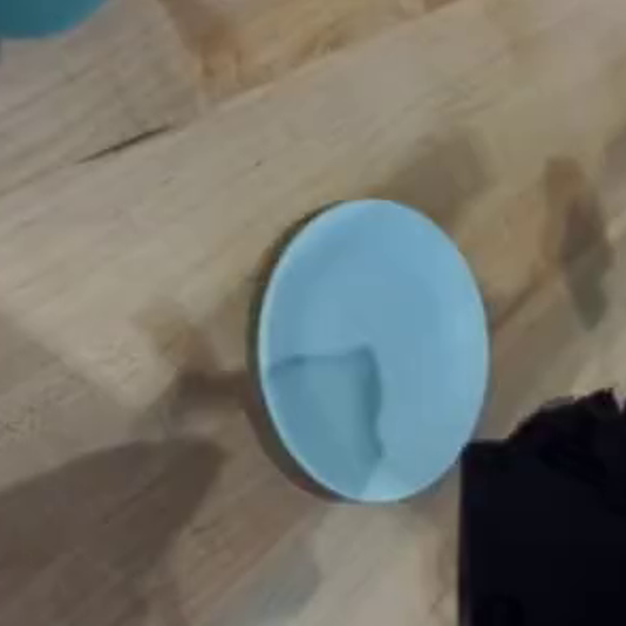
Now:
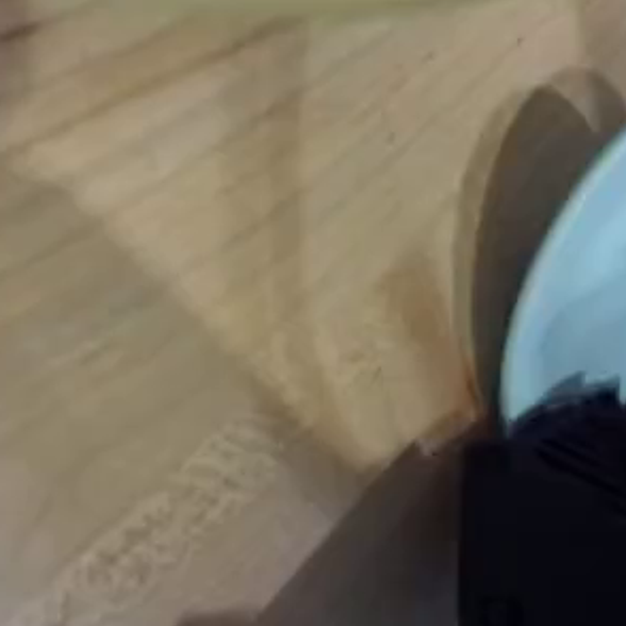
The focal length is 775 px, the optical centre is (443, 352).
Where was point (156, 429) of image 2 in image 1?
out of view
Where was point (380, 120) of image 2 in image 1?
[124, 221]
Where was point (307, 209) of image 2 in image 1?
[65, 274]
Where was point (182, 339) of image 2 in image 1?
out of view
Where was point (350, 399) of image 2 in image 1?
[110, 387]
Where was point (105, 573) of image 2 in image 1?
out of view
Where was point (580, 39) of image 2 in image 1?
[330, 155]
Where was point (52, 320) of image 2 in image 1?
out of view
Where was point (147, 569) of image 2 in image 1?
out of view
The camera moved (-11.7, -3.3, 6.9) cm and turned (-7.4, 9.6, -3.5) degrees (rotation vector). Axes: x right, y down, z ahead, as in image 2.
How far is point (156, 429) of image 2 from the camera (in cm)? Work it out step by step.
In image 1: out of view, so can't triangulate
Estimated depth ≈ 10.6 cm
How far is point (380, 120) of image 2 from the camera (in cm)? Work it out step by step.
In image 1: (124, 221)
Lens distortion: small
Corrected for the turn = (124, 221) rotated by (7.4, -9.6, 3.5) degrees = (-42, 71)
Disparity in x = -42 - 380 = -422 px
Pixels from centre = -42 - 443 = -485 px
Depth = (focal length · move right - pixels from centre · move ahead) / disparity = (775 · (-11.7) - (-485) · 6.9) / (-422) = (-9067.5 - (-3346.5)) / (-422) = -5721 / (-422) = 13.6 cm
